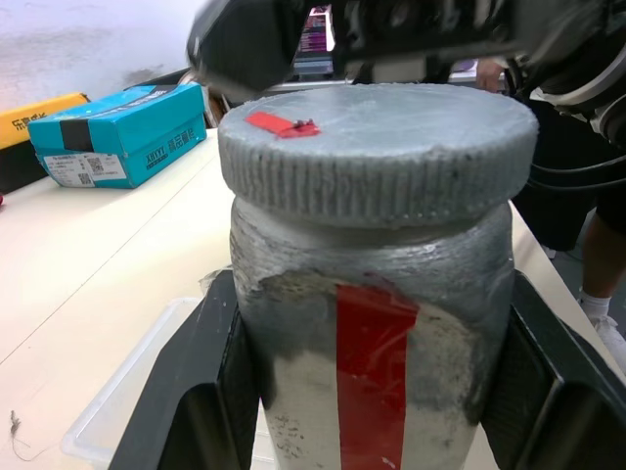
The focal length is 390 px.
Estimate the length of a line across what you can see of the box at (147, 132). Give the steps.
Actual size: about 29.2 cm
Edge pixels: (44, 167), (203, 114)
Size in pixels = sqrt((203 - 44)^2 + (167 - 114)^2) = 168 px
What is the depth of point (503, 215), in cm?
6.0
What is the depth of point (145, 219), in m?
0.49
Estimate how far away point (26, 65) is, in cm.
81.2
